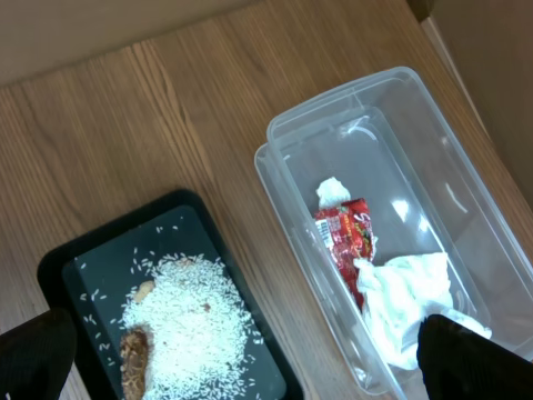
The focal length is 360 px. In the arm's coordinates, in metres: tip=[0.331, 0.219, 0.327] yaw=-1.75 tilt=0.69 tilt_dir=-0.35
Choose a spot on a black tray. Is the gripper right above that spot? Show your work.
Black tray: pixel (100, 250)
Going straight down, the gripper lands at: (206, 293)
Offset right in the image ≈ -0.121 m
Offset up in the image ≈ 0.046 m
Image right, in the arm's axes = (cos(yaw), sin(yaw)) = (cos(-1.75), sin(-1.75)) = (-0.178, -0.984)
Image up, in the arm's axes = (-sin(yaw), cos(yaw)) = (0.984, -0.178)
Move = offset right × image right + offset up × image up = -0.121 × (-0.178, -0.984) + 0.046 × (0.984, -0.178) = (0.067, 0.111) m
Target = tip + move = (0.331, 0.219) + (0.067, 0.111) = (0.398, 0.330) m
Length of the move = √(0.067² + 0.111²) = 0.130 m
Lined up (within 0.02 m)? 0.130 ≥ 0.02, so no
